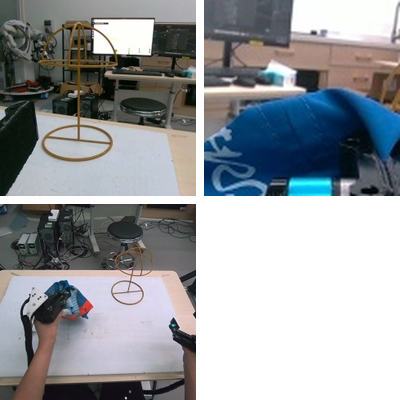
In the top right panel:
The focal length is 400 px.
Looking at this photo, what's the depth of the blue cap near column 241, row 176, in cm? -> I'd say 15 cm.
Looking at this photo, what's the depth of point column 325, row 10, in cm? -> I'd say 346 cm.
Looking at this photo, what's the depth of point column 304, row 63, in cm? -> I'd say 284 cm.
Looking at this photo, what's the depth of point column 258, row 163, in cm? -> I'd say 15 cm.
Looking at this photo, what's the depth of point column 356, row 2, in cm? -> I'd say 358 cm.
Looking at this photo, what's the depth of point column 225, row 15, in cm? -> I'd say 186 cm.
